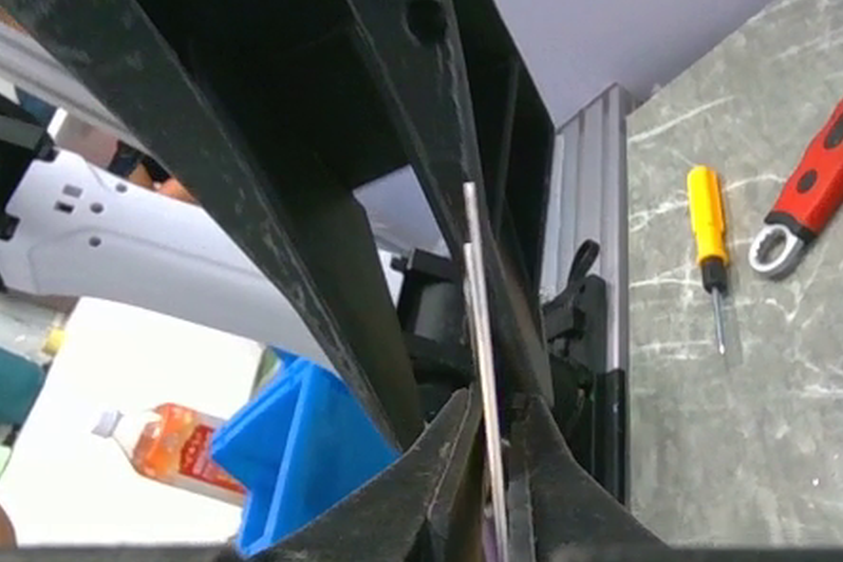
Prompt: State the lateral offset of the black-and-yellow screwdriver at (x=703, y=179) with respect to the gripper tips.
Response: 113 mm to the right.

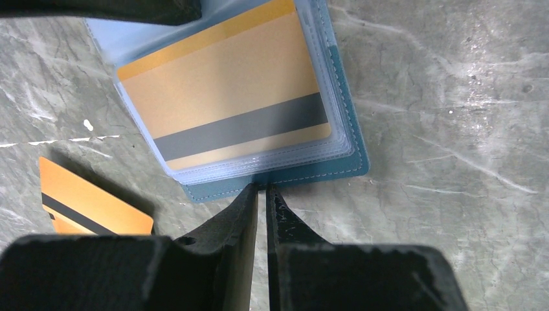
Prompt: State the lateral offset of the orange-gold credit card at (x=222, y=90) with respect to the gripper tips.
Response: 16 mm to the left.

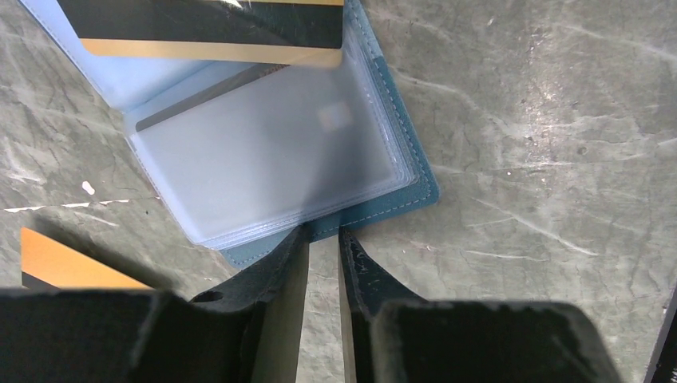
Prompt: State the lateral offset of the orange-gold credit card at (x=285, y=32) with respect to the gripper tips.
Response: 10 mm to the left.

